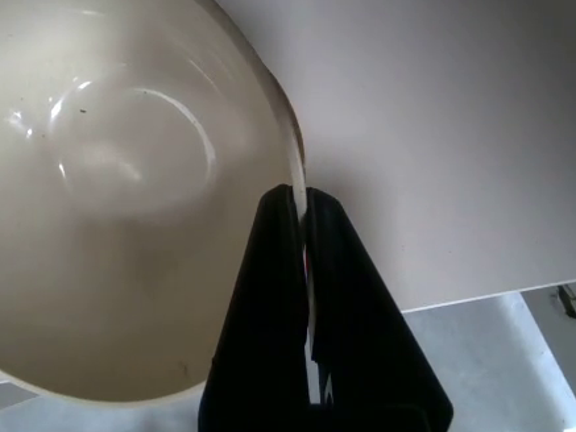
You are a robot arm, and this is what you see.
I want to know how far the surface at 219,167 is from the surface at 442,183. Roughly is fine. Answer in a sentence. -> Taking depth into account, the surface at 219,167 and the surface at 442,183 are 0.09 metres apart.
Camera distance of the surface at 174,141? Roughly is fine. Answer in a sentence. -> In this image, the depth of the surface at 174,141 is roughly 0.17 metres.
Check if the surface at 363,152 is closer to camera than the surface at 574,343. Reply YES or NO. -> YES.
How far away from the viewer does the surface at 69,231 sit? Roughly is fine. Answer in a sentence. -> The distance from the camera to the surface at 69,231 is 0.18 metres.
